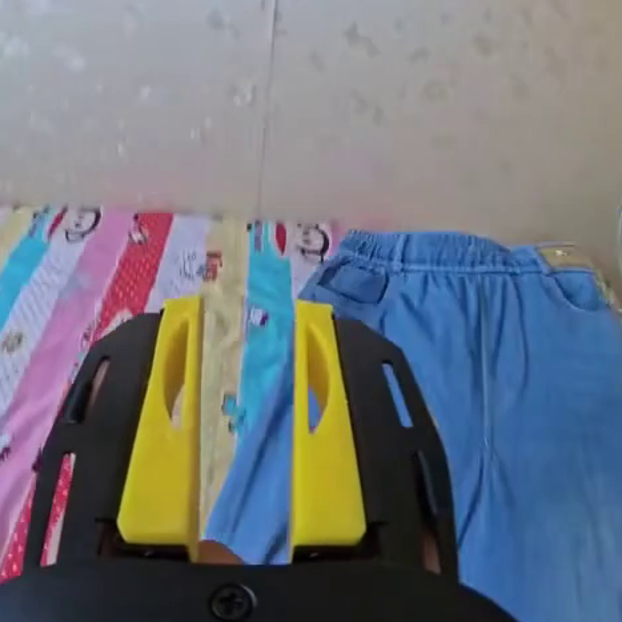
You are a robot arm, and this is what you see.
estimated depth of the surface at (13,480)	18 inches.
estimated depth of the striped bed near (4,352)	24 inches.
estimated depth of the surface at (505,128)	37 inches.
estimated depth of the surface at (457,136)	37 inches.
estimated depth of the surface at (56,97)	29 inches.
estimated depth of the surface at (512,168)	40 inches.
